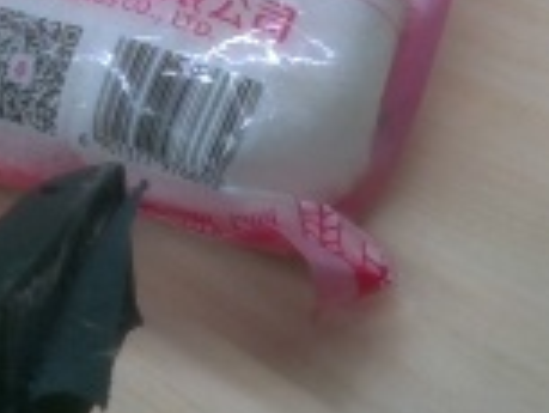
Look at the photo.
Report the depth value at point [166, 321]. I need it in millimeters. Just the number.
170
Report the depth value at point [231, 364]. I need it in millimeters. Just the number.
162
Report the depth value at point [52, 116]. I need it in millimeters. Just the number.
152
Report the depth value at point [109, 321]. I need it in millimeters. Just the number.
85
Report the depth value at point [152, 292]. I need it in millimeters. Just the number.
174
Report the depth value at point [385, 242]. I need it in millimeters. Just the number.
172
